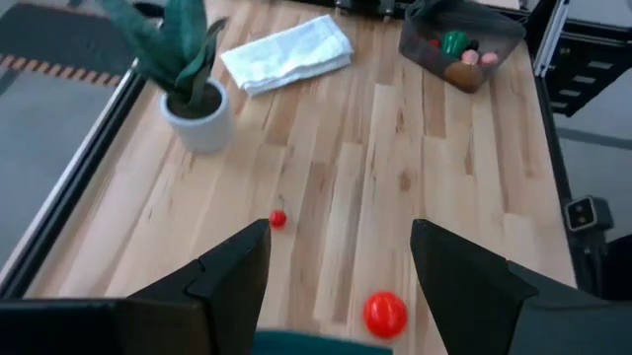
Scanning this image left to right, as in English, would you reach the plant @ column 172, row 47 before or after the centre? Before
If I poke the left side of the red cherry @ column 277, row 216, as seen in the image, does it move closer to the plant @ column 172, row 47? No
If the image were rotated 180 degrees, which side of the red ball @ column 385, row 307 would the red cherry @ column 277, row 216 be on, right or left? Right
